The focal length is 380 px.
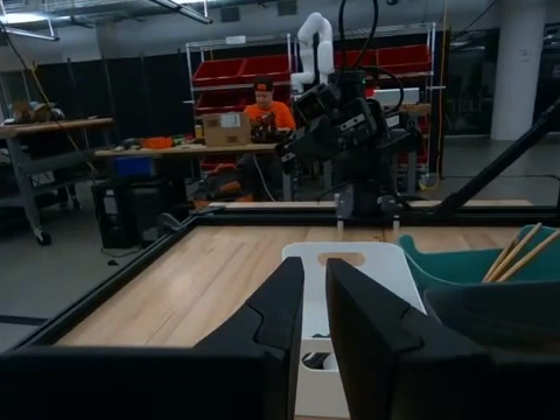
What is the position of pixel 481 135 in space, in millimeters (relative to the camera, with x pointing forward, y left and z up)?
(4841, -2607, 958)

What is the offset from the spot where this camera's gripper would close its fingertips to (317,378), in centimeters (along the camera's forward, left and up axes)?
(17.9, -1.8, -11.0)

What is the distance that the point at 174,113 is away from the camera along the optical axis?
4552 millimetres

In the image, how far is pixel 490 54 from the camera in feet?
14.957

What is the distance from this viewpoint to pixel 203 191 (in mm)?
3214

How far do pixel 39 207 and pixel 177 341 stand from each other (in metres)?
4.271

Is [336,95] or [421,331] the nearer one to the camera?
[421,331]

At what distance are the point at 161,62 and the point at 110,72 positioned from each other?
637 mm

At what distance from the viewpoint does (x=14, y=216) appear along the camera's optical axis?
3.918m

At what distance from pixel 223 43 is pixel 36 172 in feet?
8.300

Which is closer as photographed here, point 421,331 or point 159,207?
point 421,331

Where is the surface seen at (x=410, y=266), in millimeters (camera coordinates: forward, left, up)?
(395, -137, -60)

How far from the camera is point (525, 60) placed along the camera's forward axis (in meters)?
4.466

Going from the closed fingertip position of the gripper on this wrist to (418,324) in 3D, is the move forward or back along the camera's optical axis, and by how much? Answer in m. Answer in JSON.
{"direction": "back", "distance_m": 0.043}

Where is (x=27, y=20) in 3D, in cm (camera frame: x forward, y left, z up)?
(469.2, 312.9, 234.7)

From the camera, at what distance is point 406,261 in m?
0.396

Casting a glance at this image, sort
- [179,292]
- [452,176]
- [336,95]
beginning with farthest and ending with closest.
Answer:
[452,176] > [336,95] > [179,292]

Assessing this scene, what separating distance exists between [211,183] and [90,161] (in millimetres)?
1516

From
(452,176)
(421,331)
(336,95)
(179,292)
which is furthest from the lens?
(452,176)

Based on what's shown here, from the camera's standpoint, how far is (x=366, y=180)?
0.735 m

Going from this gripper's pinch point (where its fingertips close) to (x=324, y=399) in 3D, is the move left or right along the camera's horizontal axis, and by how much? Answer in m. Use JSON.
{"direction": "right", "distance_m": 0.024}

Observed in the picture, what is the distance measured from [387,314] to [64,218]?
4.787 m

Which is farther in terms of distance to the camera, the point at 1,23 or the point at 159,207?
the point at 1,23

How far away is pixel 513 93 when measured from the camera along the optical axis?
4569 millimetres

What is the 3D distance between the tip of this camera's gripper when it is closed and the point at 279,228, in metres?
0.666

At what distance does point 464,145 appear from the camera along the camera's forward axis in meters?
4.965

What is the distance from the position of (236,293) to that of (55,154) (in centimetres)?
402.0
